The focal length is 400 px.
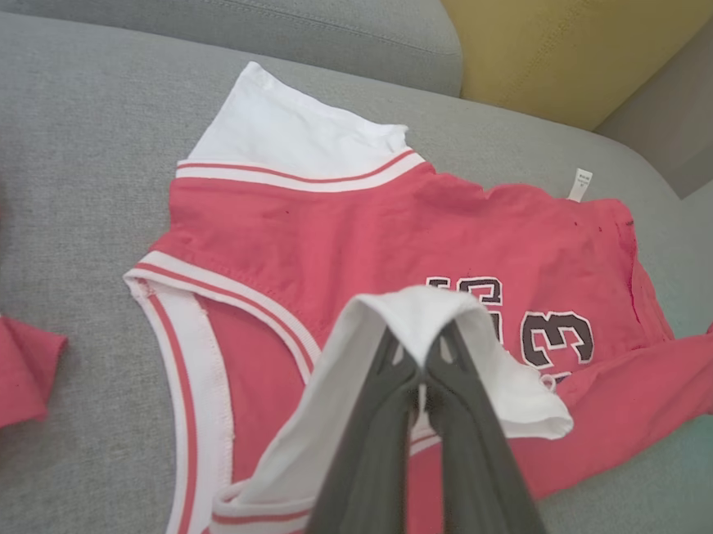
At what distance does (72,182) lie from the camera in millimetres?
221

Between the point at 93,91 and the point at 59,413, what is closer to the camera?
the point at 59,413

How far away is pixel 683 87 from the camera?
630 millimetres

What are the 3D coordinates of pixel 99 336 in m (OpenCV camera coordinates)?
(-0.110, 0.030, 0.188)

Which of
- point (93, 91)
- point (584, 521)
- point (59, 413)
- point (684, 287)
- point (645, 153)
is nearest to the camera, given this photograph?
point (59, 413)

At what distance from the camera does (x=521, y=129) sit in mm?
457

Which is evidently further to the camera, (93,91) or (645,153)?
(645,153)

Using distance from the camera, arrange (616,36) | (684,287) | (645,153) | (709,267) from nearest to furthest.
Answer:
(684,287) < (709,267) < (616,36) < (645,153)

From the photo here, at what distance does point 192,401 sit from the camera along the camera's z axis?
18.5 cm

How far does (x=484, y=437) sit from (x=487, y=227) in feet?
0.865

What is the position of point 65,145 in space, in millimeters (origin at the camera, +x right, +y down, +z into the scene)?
(-152, -64, 233)

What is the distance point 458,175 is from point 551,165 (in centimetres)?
15.7

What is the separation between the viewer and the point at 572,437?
8.86 inches

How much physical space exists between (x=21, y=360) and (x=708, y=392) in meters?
0.416

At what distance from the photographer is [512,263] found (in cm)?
29.5

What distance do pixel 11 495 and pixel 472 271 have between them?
254 millimetres

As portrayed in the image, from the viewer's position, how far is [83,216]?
8.43 inches

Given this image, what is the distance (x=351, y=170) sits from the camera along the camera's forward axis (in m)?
0.288

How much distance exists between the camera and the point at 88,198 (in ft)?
0.722

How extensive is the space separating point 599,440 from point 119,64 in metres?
0.395

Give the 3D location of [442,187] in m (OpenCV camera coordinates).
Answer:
(0.063, -0.058, 0.286)

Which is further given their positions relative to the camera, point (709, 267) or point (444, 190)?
point (709, 267)

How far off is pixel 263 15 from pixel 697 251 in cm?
61.7
